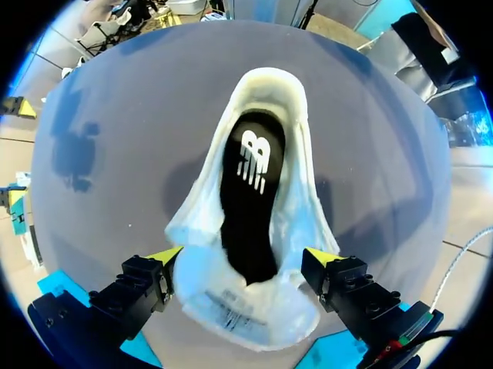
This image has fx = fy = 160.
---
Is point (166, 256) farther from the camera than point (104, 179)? no
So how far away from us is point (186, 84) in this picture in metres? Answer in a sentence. The camera is separated from point (186, 84) by 0.191m.
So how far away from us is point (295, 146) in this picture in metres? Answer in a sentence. Measured from the camera, point (295, 146) is 0.114m away.
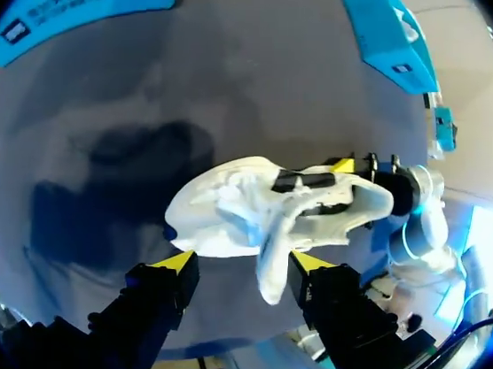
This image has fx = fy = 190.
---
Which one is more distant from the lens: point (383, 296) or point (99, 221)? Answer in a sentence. Depth comparison of point (383, 296) and point (99, 221): the farther is point (383, 296).
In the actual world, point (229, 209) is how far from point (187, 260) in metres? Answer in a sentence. Point (229, 209) and point (187, 260) are 0.079m apart.
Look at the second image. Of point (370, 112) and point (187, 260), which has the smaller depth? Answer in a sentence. Of point (370, 112) and point (187, 260), the lower depth value goes to point (187, 260).
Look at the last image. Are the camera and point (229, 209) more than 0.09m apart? yes
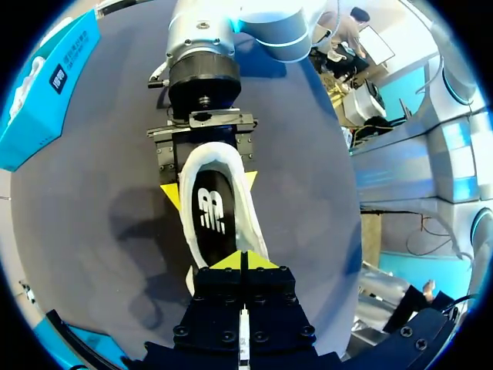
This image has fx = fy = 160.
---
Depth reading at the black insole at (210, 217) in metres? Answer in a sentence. The picture puts the black insole at (210, 217) at a depth of 0.192m.
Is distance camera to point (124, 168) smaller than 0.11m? no
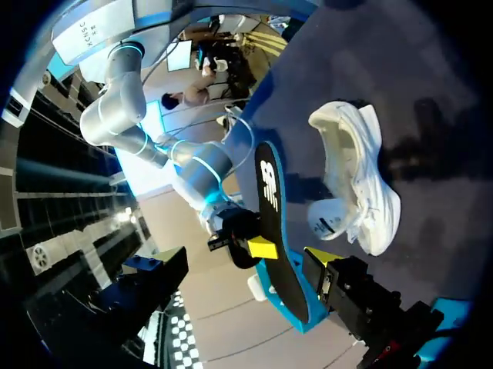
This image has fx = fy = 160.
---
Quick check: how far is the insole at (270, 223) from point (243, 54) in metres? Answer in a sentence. Between the insole at (270, 223) and point (243, 54), the distance is 2.433m.
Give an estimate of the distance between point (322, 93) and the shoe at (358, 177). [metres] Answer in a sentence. Measured point to point, point (322, 93) and the shoe at (358, 177) are 0.221m apart.
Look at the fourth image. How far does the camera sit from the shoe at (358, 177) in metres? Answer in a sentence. The shoe at (358, 177) sits 0.176m from the camera.
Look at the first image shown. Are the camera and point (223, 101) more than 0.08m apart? yes
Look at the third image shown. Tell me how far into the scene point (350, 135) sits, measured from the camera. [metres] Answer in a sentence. The camera is separated from point (350, 135) by 0.910m.
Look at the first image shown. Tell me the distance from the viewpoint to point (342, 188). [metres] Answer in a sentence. The z-distance from the camera to point (342, 188) is 0.202m.
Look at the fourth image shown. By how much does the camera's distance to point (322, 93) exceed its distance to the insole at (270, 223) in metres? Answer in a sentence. The offset in depth of point (322, 93) relative to the insole at (270, 223) is 0.098m.
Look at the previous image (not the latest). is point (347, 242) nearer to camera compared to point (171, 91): no
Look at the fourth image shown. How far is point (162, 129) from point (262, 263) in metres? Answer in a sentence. Measured point to point, point (162, 129) and point (262, 263) are 1.683m apart.
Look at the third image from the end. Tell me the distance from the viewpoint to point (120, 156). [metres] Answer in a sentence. Point (120, 156) appears at a camera distance of 0.180m.
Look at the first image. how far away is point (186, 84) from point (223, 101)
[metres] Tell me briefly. Straight-line distance, point (223, 101) to point (186, 84): 0.068m.
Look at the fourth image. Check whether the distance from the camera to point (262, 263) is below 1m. yes
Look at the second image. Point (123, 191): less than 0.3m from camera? yes
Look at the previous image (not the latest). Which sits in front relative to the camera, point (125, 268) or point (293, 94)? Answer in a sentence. Of point (125, 268) and point (293, 94), the lower depth value goes to point (125, 268).
